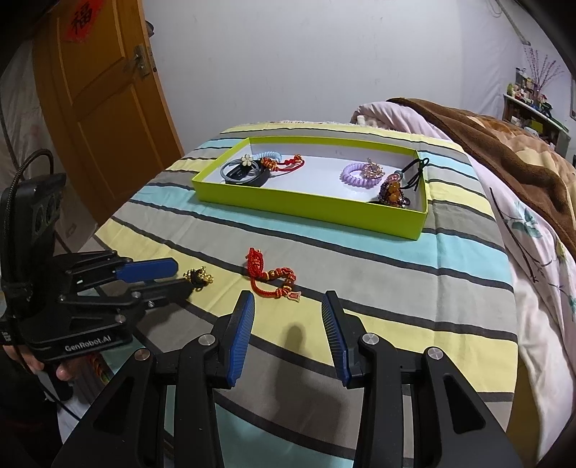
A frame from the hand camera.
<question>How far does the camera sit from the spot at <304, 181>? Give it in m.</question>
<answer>0.282</answer>
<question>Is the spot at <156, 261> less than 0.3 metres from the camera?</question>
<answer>Yes.</answer>
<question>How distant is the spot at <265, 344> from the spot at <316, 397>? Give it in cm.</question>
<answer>5.3</answer>
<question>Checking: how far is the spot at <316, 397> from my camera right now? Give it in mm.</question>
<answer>115</answer>
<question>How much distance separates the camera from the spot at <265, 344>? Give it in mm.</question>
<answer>146</answer>
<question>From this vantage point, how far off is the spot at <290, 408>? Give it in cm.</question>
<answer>11.1</answer>
